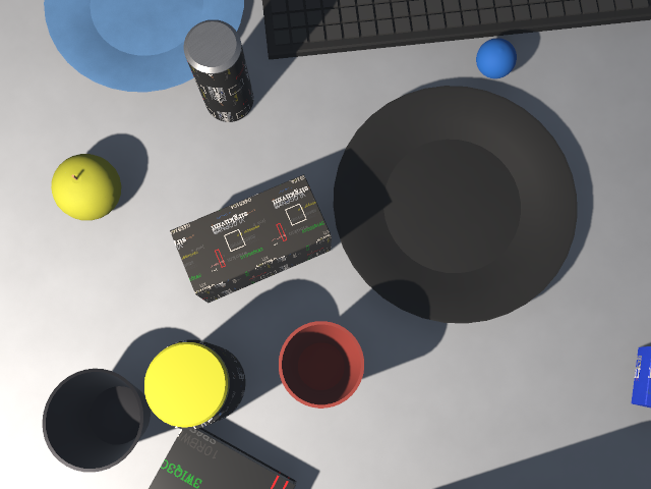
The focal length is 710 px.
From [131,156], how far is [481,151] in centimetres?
37.8

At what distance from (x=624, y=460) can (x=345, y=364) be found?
0.969 ft

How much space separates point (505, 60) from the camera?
29.67 inches

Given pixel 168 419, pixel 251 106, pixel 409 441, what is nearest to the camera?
pixel 168 419

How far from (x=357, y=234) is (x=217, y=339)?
18.1cm

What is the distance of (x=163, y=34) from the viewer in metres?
0.794

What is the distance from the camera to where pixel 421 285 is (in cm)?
73.7

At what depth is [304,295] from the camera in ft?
2.445

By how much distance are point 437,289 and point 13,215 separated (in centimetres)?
45.4

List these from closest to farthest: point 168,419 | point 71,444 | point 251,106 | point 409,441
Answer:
1. point 168,419
2. point 71,444
3. point 409,441
4. point 251,106

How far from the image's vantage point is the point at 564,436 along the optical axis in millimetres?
721

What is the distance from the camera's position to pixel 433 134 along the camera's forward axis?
2.535ft

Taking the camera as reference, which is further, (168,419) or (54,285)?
(54,285)

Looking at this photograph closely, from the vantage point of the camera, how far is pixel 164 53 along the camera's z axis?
78.9 centimetres

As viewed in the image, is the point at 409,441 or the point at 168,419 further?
the point at 409,441

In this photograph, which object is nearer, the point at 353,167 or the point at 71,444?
the point at 71,444

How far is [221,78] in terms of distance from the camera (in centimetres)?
66.6

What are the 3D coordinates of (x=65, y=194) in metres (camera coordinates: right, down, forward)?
(-0.256, -0.050, 0.703)

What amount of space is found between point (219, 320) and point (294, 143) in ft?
0.677

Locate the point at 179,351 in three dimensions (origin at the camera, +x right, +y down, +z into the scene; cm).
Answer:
(-12.4, 9.2, 60.9)

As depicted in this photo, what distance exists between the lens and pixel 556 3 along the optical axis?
0.791 metres

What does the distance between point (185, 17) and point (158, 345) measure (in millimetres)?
363

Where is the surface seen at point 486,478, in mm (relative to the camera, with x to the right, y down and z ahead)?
(161, 233, 713)
